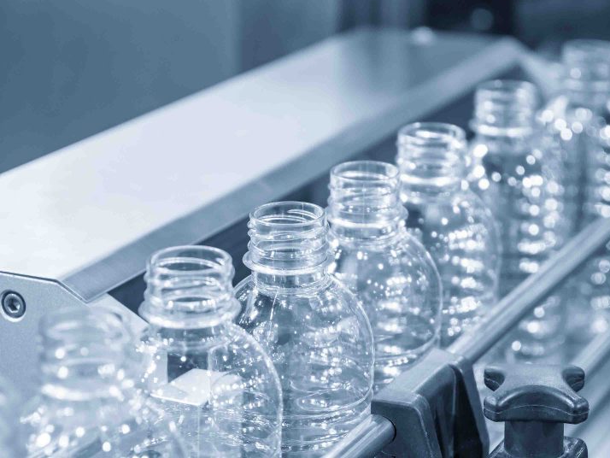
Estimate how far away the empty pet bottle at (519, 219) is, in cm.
108.4
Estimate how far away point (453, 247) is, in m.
0.994
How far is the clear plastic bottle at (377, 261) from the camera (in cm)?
93.5
